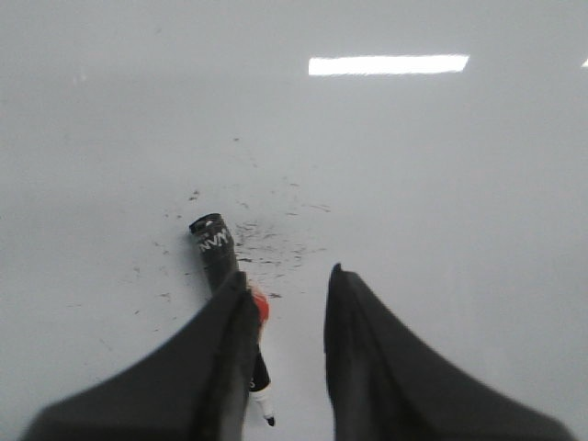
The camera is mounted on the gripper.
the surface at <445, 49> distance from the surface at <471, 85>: 3 centimetres
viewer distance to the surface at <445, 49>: 25 centimetres
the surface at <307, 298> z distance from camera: 29 centimetres
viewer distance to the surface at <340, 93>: 26 centimetres
